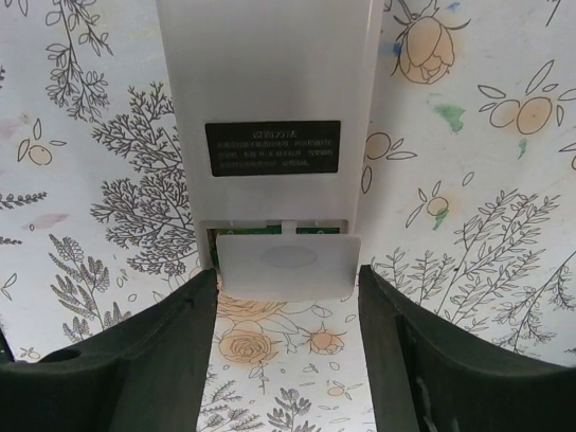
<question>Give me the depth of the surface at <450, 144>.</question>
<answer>13.9 centimetres</answer>
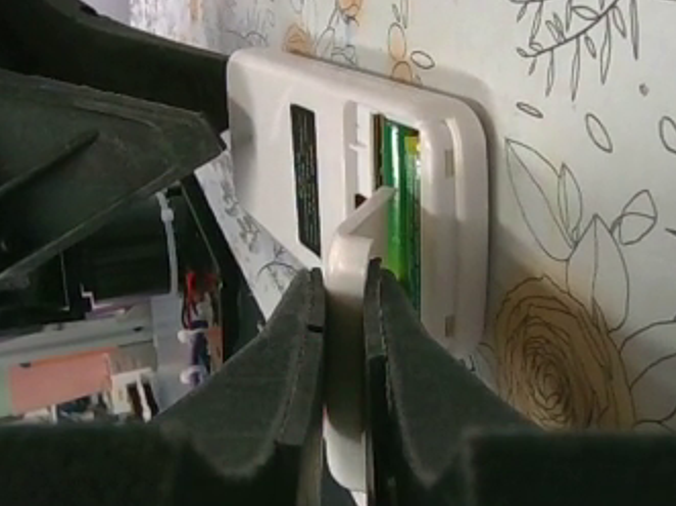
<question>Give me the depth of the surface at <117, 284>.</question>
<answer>46.3 centimetres</answer>
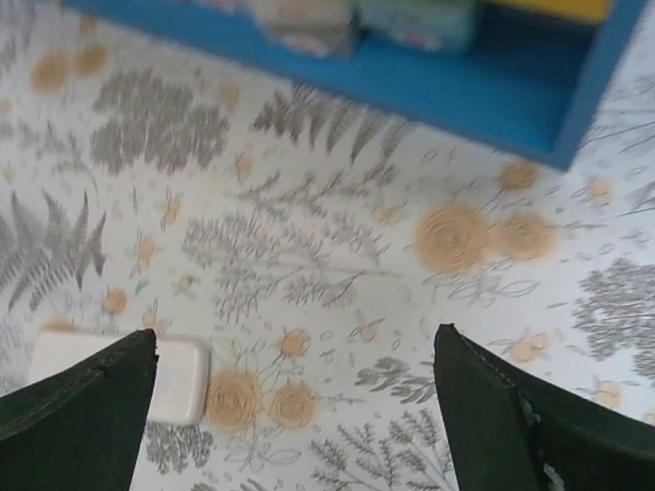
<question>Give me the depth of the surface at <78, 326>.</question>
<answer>37.1 centimetres</answer>
